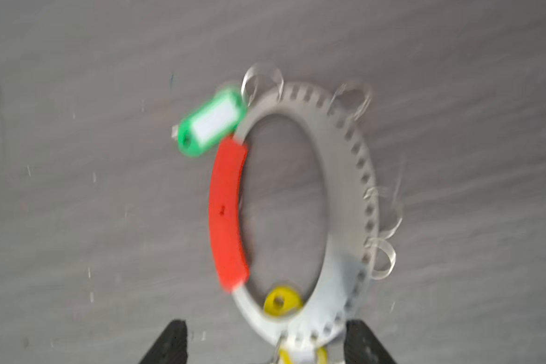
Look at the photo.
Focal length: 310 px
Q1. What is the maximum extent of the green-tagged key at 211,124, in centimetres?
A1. 5 centimetres, roughly.

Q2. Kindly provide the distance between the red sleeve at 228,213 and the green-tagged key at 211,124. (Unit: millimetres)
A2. About 53 millimetres apart.

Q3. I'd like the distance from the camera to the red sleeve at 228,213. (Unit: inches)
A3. I'd estimate 7 inches.

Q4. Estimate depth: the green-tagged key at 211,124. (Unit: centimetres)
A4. About 19 centimetres from the camera.

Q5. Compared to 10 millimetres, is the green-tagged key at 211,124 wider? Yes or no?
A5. yes

